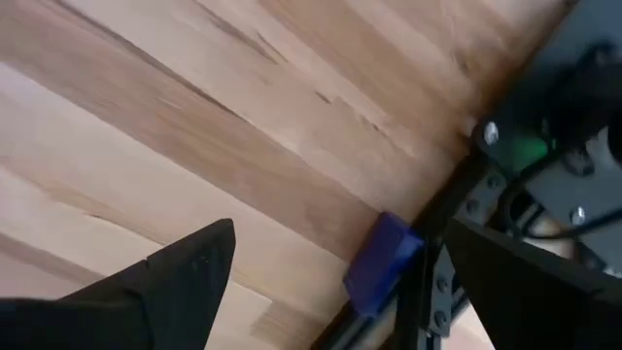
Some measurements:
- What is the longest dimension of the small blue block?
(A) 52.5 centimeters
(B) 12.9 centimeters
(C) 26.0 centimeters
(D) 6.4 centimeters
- D
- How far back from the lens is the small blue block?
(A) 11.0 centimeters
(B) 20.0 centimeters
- B
